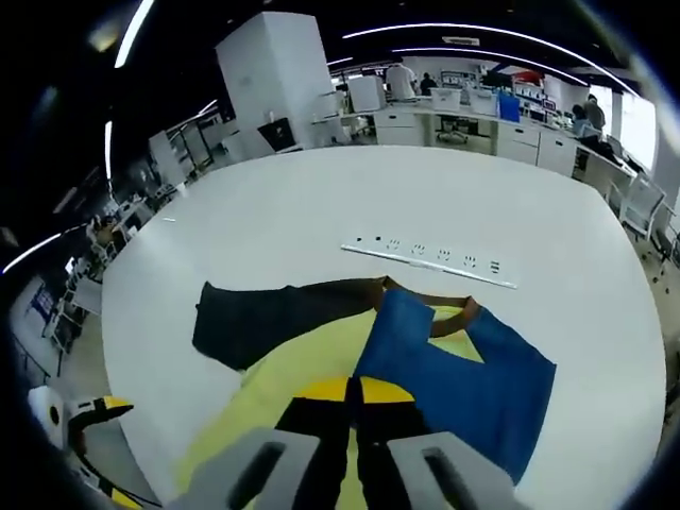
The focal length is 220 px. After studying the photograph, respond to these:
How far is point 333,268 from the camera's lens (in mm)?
352

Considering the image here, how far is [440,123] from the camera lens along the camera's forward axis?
125.68 inches

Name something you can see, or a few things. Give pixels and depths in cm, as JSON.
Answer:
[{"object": "table", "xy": [351, 197], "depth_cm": 50.6}, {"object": "blue sleeve", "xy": [457, 372], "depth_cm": 19.1}, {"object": "brown collar", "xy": [452, 313], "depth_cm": 24.5}, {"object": "grey sleeve", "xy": [260, 319], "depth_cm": 29.8}]

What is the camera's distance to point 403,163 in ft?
2.011

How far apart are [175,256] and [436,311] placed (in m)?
0.690

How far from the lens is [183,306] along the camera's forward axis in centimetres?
36.2

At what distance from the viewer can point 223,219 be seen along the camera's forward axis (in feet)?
1.944

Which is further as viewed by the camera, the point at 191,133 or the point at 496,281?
the point at 191,133

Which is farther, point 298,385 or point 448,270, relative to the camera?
point 448,270

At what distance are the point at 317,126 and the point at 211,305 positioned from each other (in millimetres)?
2623

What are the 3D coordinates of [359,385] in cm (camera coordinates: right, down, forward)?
(0.4, 5.5, 9.9)

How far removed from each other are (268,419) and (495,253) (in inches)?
15.54

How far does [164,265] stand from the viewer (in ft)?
1.668

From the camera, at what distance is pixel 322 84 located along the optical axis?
2.120 m

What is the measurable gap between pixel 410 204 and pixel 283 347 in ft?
1.197

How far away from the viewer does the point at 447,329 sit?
0.767 ft

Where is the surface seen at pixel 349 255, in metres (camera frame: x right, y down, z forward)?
(-0.003, -0.028, 0.367)

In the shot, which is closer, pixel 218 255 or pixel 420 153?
pixel 218 255
